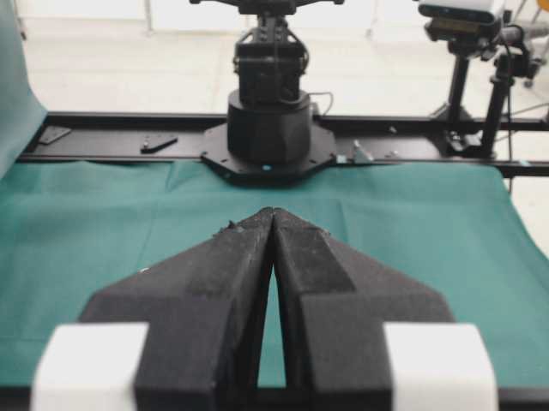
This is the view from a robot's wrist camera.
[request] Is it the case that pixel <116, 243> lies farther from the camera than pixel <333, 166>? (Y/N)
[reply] N
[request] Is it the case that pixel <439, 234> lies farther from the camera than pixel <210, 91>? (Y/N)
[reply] N
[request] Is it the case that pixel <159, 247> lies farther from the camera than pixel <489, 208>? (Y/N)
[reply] N
